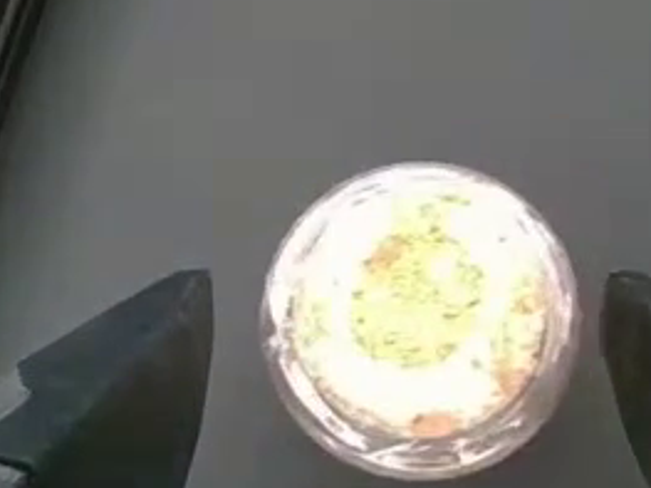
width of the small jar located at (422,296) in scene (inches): 1.5
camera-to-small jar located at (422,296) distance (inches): 3.8
